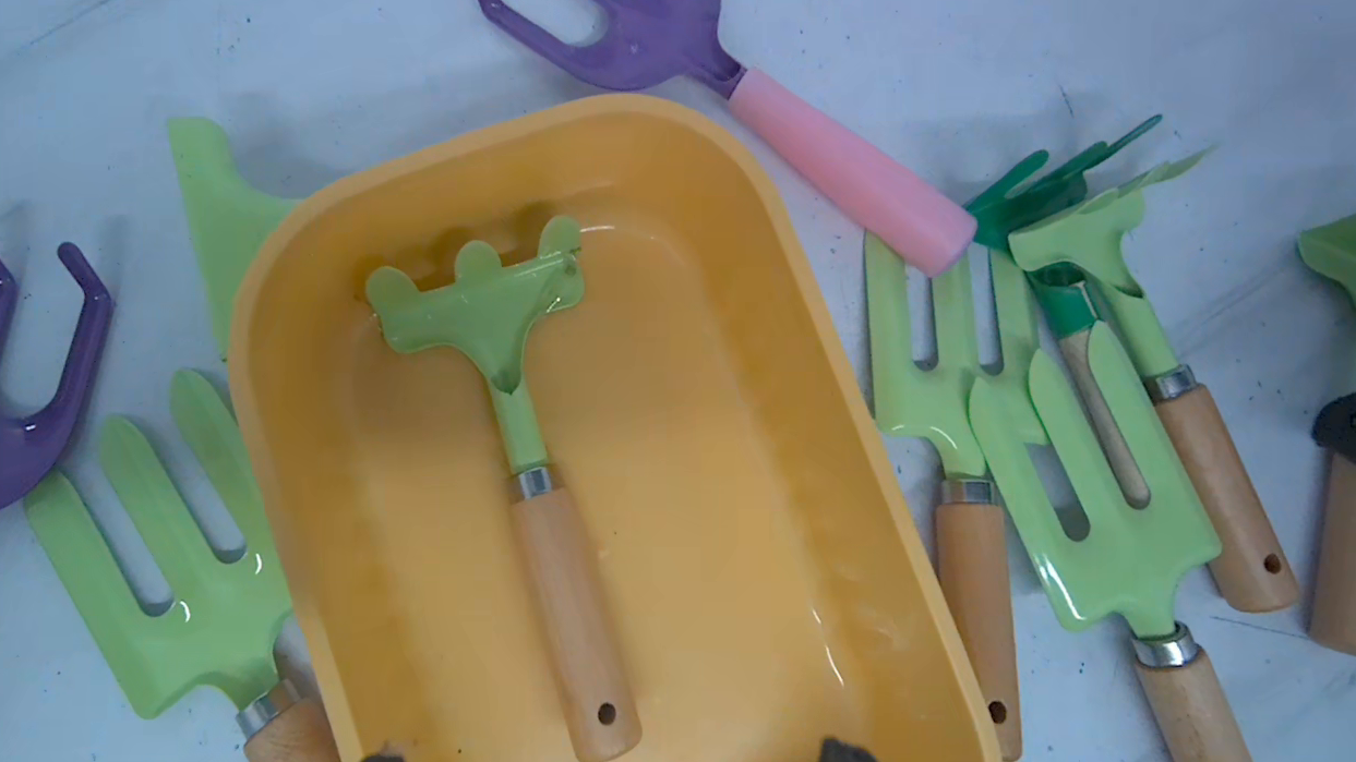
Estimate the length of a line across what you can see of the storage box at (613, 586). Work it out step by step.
True size ≈ 16.1 cm
Edges: (326, 701), (892, 475)
Size in pixels = sqrt((892 - 326)^2 + (701 - 475)^2) = 609 px
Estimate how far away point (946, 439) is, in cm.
26.6
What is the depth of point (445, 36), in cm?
28.3
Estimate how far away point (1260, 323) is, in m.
0.300
